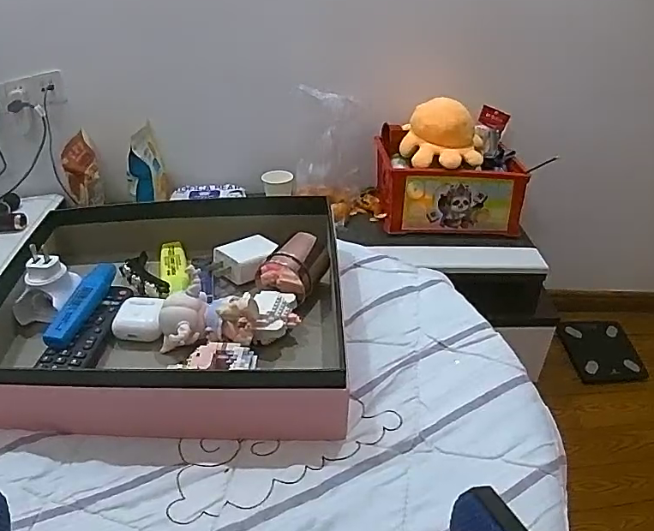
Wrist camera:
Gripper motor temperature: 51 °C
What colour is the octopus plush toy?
The octopus plush toy is orange.
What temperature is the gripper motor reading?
The gripper motor is reading 51 °C.
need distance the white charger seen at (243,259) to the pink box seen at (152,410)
~17 centimetres
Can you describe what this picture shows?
An open box holding small items such as figurines, a remote and a plug sits in front of a low cabinet with a plush toy in a red container.
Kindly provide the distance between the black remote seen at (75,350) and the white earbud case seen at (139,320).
~6 centimetres
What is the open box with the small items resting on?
A white quilted cover with grey stripes
